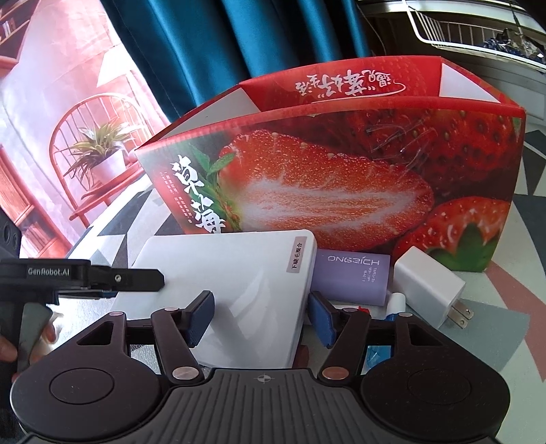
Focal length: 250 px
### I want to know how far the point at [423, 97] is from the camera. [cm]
It's about 9.2 cm away.

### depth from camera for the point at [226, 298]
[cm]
About 14.2 cm from the camera.

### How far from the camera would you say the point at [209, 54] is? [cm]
Approximately 40.5 cm.

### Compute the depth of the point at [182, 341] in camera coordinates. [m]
I'd say 0.069 m.

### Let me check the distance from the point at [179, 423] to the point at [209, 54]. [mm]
About 554 mm.

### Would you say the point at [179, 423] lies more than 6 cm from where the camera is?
no

